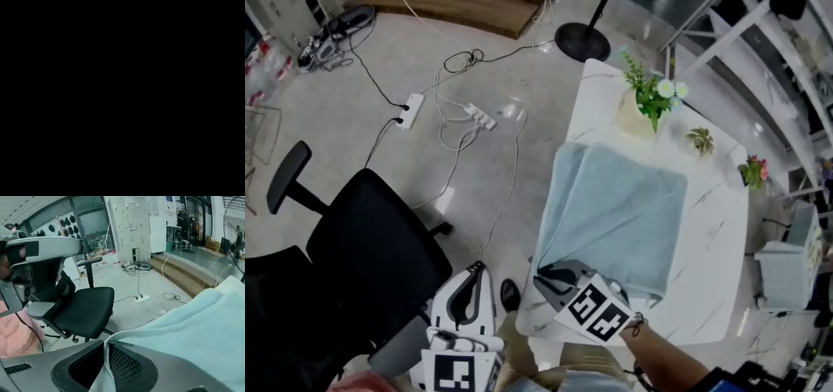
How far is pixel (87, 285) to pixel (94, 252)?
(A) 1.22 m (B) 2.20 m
(A) 1.22 m
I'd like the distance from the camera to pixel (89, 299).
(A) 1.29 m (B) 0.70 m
(B) 0.70 m
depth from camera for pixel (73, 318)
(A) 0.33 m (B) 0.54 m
(B) 0.54 m
